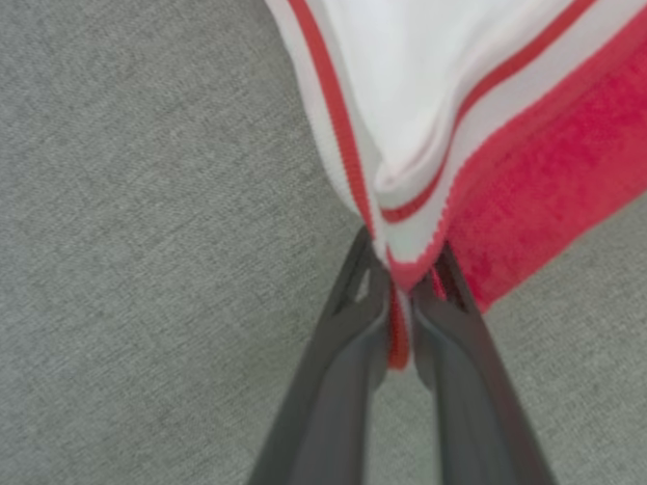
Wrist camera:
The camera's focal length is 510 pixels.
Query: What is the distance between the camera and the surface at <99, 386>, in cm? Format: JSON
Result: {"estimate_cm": 17.1}
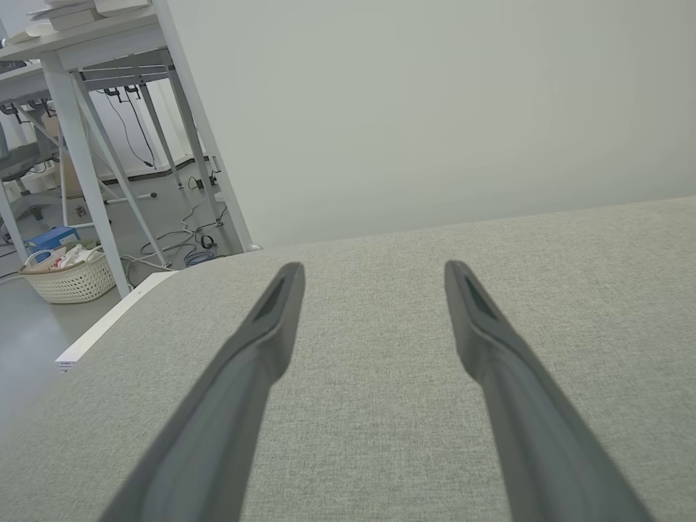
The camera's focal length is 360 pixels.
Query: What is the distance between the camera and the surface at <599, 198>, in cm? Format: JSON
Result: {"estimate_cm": 64.8}
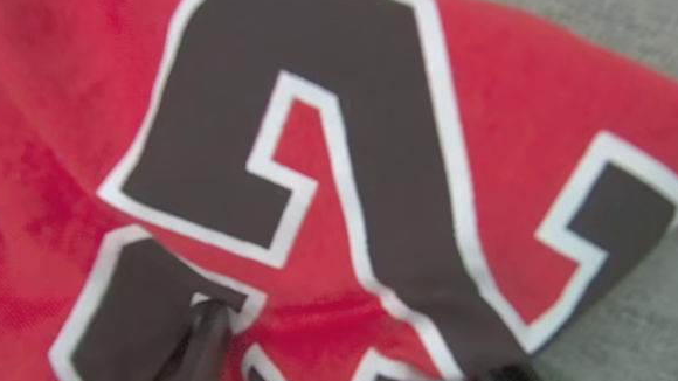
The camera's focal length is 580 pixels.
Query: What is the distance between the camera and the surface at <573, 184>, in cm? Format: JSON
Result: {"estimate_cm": 7.8}
